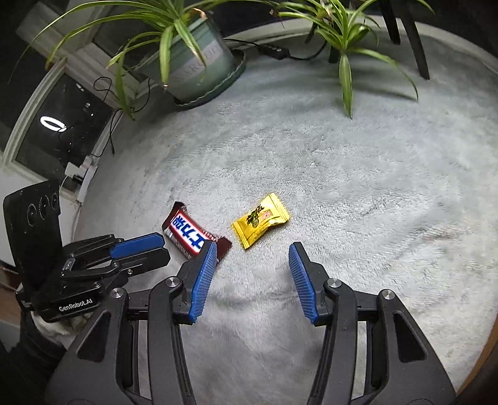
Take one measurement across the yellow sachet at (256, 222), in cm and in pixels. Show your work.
Physical size ≈ 4.7 cm
Edge pixels: (236, 236), (282, 205)
Size in the image = √((282 - 236)² + (236 - 205)²) = 55 px
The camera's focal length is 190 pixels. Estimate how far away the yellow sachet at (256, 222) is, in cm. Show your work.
Distance from the camera = focal length × physical size / size in the image = 190 × 4.7 / 55 = 16.2 cm
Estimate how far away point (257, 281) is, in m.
0.140
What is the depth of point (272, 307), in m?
0.127
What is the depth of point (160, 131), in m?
0.311
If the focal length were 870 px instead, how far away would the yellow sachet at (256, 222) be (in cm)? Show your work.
Distance from the camera = focal length × physical size / size in the image = 870 × 4.7 / 55 = 74.3 cm
